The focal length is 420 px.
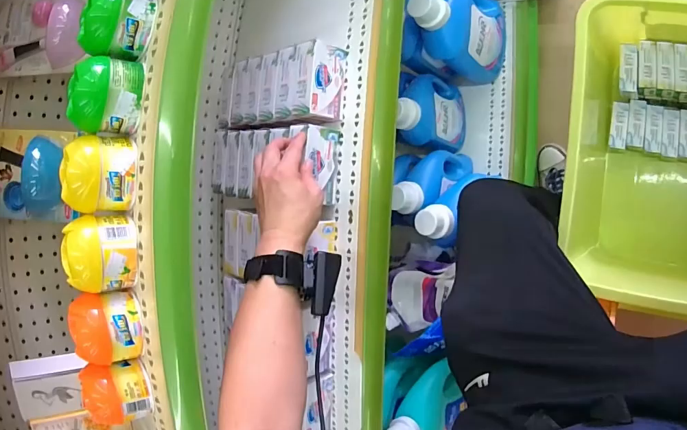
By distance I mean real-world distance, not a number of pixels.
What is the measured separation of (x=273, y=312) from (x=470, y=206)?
0.921ft

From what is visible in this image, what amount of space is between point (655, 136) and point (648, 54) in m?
0.165

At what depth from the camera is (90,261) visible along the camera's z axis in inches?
12.19

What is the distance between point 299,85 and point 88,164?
0.292 metres

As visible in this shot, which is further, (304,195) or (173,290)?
(304,195)

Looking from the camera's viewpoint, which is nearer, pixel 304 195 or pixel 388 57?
pixel 304 195

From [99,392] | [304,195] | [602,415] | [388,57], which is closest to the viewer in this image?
[602,415]

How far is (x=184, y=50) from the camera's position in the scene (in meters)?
0.316

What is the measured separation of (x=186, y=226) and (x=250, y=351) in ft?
0.443

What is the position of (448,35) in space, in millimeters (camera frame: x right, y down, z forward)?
(169, -304, 652)

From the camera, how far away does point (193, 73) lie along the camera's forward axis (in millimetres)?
317

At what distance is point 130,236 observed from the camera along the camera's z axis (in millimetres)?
334

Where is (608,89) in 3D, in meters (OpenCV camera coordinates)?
(0.544, -0.269, 0.726)

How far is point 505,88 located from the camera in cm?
78.1

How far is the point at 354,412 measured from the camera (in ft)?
1.844

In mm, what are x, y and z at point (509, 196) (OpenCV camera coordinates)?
(207, -23, 500)

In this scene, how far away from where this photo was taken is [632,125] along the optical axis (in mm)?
676

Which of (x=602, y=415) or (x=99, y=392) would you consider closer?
(x=602, y=415)

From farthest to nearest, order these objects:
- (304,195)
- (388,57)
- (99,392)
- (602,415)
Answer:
(388,57) → (304,195) → (99,392) → (602,415)

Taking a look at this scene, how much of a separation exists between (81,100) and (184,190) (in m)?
0.126

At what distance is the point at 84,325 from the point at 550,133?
93.7cm

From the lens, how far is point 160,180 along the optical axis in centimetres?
31.8

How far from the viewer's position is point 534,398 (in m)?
0.338
